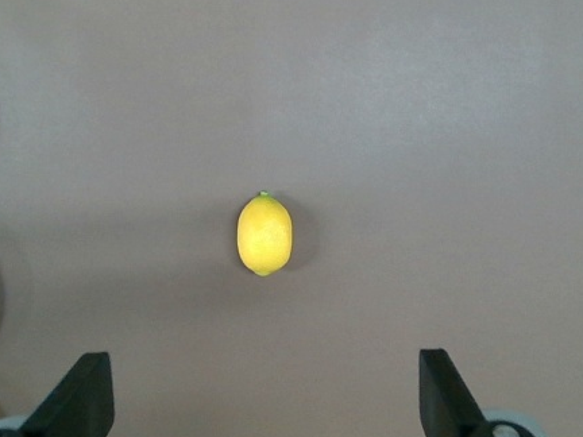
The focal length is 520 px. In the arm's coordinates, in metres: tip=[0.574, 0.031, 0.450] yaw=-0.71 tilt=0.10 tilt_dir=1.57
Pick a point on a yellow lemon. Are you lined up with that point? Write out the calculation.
Yellow lemon: pixel (265, 235)
Where the gripper would land: (313, 202)
Error right in the picture ≈ -0.050 m
Error up in the picture ≈ -0.028 m
Picture right, in the arm's axes = (cos(yaw), sin(yaw)) = (cos(-0.71), sin(-0.71)) = (0.758, -0.652)
Picture up, in the arm's axes = (-sin(yaw), cos(yaw)) = (0.652, 0.758)
Move = error right × picture right + error up × picture up = -0.050 × (0.758, -0.652) + (-0.028) × (0.652, 0.758) = (-0.056, 0.011) m
New position = tip + move = (0.574, 0.031) + (-0.056, 0.011) = (0.518, 0.042) m
Distance to move = √((-0.056)² + 0.011²) = 0.057 m
Lined up (within 0.02 m)? 0.057 ≥ 0.02, so no
